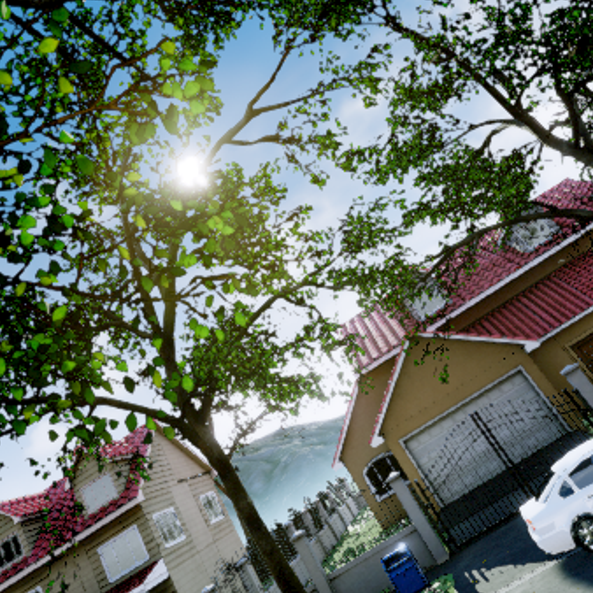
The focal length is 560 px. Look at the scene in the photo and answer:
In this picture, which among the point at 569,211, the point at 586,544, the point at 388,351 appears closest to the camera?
the point at 586,544

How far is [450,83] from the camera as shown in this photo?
17375mm

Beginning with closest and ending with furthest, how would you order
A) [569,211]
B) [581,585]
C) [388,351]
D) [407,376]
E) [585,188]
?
[581,585] → [569,211] → [407,376] → [388,351] → [585,188]

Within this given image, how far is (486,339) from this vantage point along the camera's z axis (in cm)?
2141

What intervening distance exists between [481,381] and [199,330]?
60.1 ft

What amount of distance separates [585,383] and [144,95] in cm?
1643

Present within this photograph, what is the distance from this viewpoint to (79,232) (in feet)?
12.9

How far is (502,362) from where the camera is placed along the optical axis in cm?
2146

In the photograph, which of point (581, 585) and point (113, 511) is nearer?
point (581, 585)

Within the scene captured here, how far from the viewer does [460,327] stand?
91.2ft

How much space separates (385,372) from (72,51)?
21.3 m

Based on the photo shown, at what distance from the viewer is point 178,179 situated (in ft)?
40.7

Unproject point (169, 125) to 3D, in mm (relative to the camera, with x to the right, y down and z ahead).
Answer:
(-755, -1016, 3151)

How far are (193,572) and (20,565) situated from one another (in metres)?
7.30

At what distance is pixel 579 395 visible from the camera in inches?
666

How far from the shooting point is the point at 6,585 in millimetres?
24031

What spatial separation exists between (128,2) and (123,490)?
19888mm

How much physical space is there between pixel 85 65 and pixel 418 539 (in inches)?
664

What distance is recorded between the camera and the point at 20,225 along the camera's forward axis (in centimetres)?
355

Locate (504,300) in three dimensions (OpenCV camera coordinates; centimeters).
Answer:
(962, -1, 2754)

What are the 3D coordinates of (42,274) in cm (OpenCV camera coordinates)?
(-180, -17, 383)

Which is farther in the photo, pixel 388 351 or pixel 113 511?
pixel 388 351

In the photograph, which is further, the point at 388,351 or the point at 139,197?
the point at 388,351
